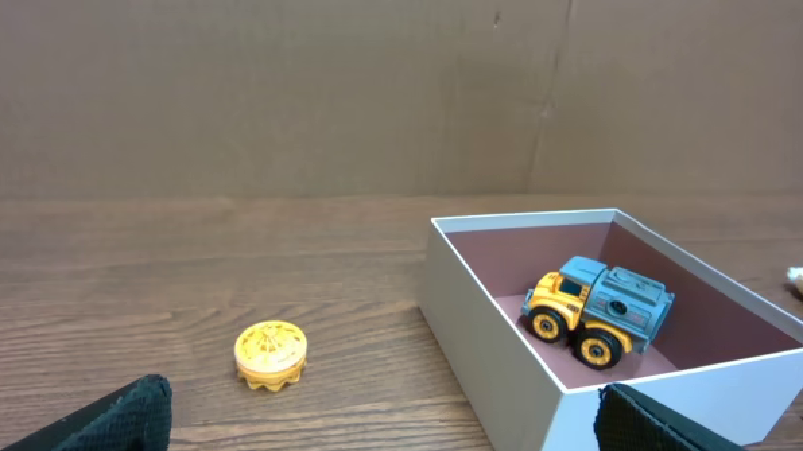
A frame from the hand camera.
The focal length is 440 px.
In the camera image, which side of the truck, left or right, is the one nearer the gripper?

Left.

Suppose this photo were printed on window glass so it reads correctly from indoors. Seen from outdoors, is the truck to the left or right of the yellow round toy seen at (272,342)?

Left.

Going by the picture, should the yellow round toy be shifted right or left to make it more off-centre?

Left.

